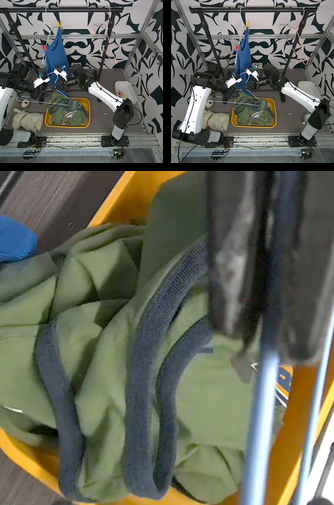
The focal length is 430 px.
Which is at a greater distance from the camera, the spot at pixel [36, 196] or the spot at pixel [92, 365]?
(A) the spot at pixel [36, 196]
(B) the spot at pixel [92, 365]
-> (A)
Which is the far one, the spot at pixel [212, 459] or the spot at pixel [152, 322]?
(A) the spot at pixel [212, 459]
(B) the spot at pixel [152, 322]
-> (A)
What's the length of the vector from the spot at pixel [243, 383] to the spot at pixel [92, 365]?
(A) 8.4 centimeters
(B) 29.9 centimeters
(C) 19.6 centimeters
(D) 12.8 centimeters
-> (D)
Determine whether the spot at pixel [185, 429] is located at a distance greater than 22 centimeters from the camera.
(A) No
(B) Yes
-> (B)
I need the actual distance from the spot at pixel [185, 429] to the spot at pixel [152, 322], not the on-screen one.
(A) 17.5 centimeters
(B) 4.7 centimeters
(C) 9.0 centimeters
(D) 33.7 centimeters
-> (C)
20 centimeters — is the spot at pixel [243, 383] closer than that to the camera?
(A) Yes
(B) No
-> (B)
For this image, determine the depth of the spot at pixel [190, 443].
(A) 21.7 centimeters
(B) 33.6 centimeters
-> (B)
